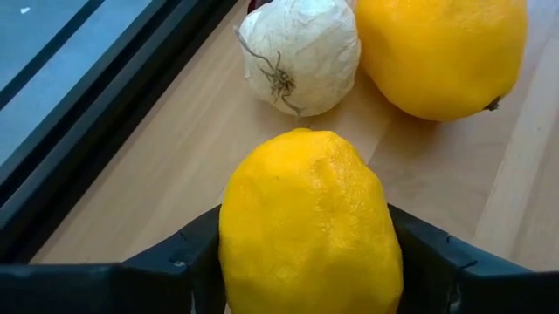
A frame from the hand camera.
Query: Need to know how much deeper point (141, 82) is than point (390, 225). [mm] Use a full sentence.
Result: The extra depth of point (141, 82) over point (390, 225) is 48mm.
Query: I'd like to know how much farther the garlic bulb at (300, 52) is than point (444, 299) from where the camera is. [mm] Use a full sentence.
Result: The garlic bulb at (300, 52) is farther from the camera than point (444, 299) by 31mm.
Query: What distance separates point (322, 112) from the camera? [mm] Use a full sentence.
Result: Point (322, 112) sits 113mm from the camera.
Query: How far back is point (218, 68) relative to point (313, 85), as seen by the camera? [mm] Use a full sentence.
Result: Seen from the camera, point (218, 68) lies further off than point (313, 85) by about 34mm.
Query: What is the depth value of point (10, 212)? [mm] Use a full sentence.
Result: The z-distance from the camera to point (10, 212) is 103mm.
